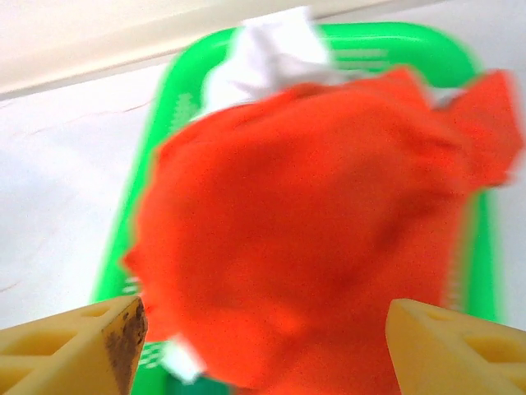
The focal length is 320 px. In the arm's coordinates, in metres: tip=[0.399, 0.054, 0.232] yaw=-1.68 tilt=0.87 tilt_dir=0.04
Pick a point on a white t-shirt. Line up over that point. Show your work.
White t-shirt: at (271, 45)
Going straight down, the gripper lands at: (306, 324)
Error right in the picture ~ -0.013 m
Error up in the picture ~ 0.213 m
Picture right, in the arm's axes = (cos(yaw), sin(yaw)) = (cos(-1.68), sin(-1.68)) = (-0.109, -0.994)
Picture up, in the arm's axes = (-sin(yaw), cos(yaw)) = (0.994, -0.109)
Move = error right * picture right + error up * picture up = -0.013 * (-0.109, -0.994) + 0.213 * (0.994, -0.109) = (0.213, -0.010) m
Goal = tip + move = (0.399, 0.054) + (0.213, -0.010) = (0.612, 0.044) m
Length of the move = sqrt(0.213**2 + (-0.010)**2) = 0.213 m
Lined up already (within 0.02 m)? 0.213 >= 0.02, so no
